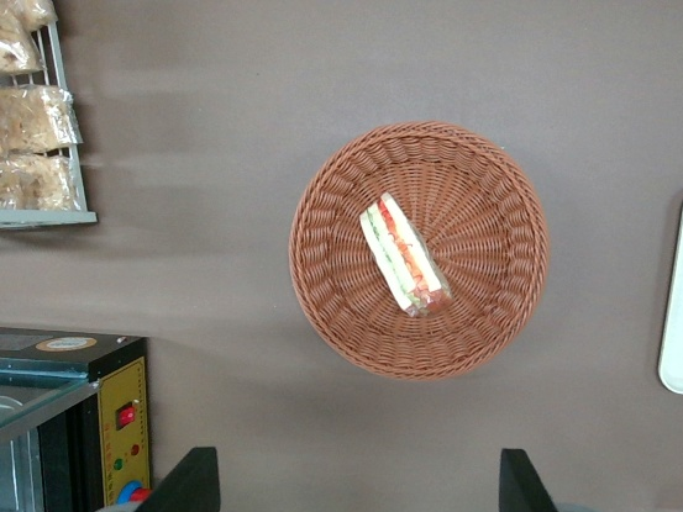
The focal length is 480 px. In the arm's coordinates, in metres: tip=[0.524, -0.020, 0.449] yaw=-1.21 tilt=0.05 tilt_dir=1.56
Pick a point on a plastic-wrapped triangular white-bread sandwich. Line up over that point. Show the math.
Plastic-wrapped triangular white-bread sandwich: at (415, 280)
Where the gripper would land: (398, 307)
Gap right in the picture ~ 0.017 m
Gap up in the picture ~ 0.027 m
Picture right, in the arm's axes = (cos(yaw), sin(yaw)) = (cos(-1.21), sin(-1.21)) = (0.353, -0.936)
Picture up, in the arm's axes = (-sin(yaw), cos(yaw)) = (0.936, 0.353)
Move = gap right * picture right + gap up * picture up = 0.017 * (0.353, -0.936) + 0.027 * (0.936, 0.353) = (0.031, -0.006) m
Goal = tip + move = (0.524, -0.020) + (0.031, -0.006) = (0.555, -0.026) m
Distance to move = sqrt(0.031**2 + (-0.006)**2) = 0.032 m
Lined up to begin with (within 0.02 m)? 0.032 >= 0.02, so no
